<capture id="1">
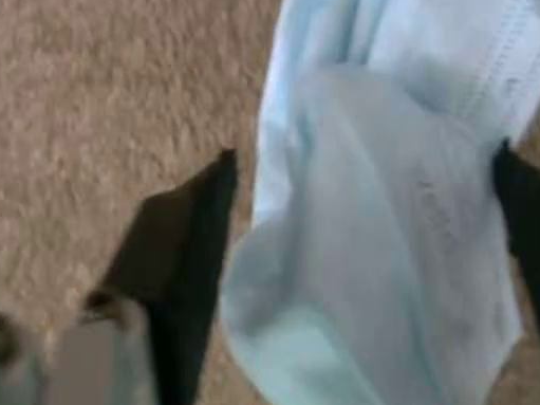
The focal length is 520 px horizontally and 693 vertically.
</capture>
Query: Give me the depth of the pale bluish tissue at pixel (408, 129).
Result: 12 cm
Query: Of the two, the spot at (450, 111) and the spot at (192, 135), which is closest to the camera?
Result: the spot at (450, 111)
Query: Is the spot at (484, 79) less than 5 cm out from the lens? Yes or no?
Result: no
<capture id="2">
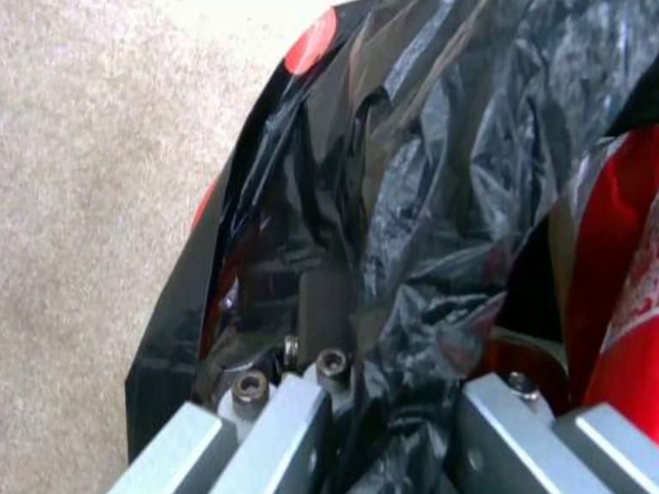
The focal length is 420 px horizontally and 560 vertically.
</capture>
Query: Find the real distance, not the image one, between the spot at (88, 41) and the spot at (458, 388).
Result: 49 cm
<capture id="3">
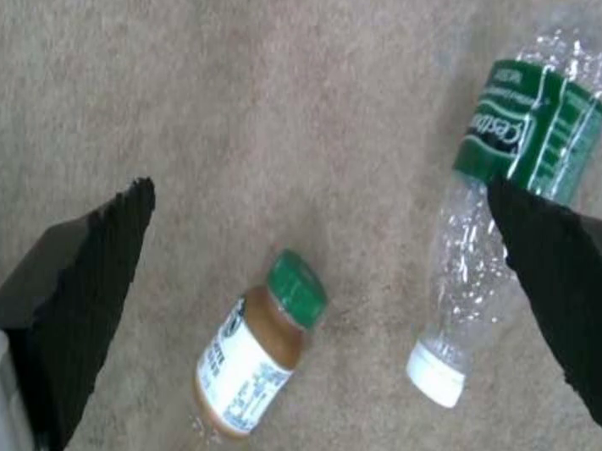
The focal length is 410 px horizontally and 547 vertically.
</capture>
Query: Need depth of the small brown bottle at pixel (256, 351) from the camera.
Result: 26 cm
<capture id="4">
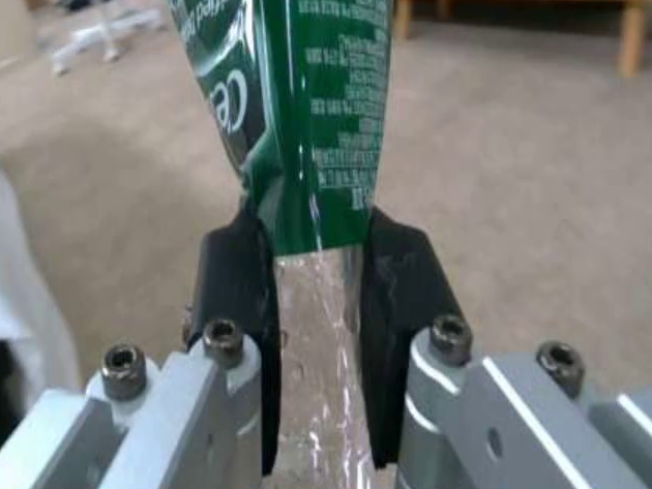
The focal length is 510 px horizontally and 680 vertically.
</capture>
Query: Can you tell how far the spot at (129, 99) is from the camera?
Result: 200 cm
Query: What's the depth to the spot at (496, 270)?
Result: 90 cm
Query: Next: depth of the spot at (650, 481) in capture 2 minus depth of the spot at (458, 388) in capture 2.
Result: -2 cm
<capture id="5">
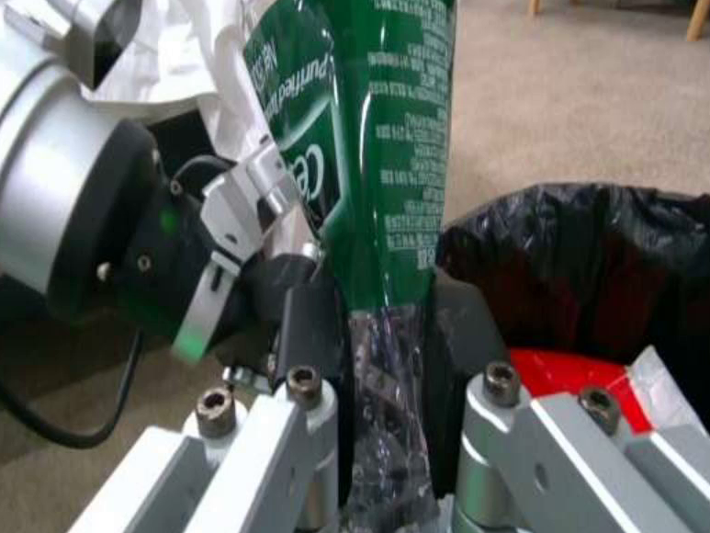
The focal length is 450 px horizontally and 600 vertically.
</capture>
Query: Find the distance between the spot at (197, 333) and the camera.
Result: 18 cm
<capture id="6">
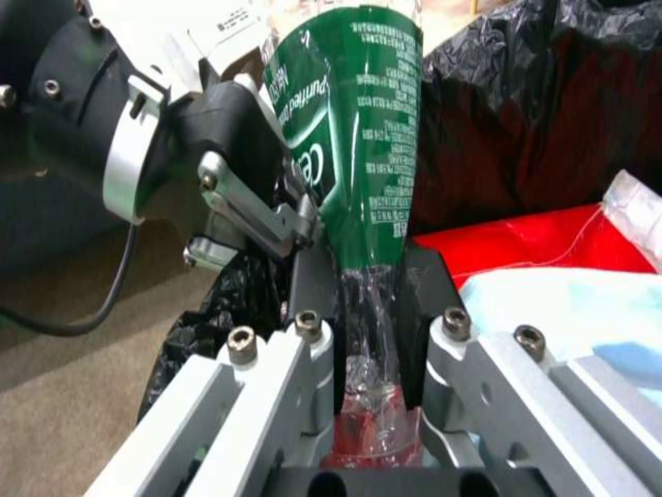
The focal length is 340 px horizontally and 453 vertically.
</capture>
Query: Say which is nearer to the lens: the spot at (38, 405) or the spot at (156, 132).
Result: the spot at (156, 132)
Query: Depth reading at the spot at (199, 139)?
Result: 13 cm
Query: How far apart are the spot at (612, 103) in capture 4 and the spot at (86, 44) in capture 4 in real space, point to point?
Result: 269 cm
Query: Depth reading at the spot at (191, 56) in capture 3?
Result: 32 cm
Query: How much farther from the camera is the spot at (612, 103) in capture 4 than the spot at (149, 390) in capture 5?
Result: 43 cm
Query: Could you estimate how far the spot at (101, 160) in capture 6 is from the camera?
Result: 13 cm
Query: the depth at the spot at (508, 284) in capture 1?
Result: 12 cm
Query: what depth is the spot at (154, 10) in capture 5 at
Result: 54 cm
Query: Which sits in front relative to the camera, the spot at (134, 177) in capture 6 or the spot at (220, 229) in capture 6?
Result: the spot at (134, 177) in capture 6
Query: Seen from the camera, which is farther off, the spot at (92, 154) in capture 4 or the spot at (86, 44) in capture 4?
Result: the spot at (86, 44) in capture 4
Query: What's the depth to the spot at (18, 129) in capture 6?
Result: 12 cm
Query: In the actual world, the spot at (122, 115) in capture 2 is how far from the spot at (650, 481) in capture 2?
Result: 47 cm
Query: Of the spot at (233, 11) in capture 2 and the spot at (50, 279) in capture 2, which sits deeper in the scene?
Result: the spot at (233, 11) in capture 2
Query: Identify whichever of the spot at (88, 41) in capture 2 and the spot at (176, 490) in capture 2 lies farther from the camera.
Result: the spot at (88, 41) in capture 2
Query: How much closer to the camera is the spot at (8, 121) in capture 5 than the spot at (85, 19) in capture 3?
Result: 20 cm
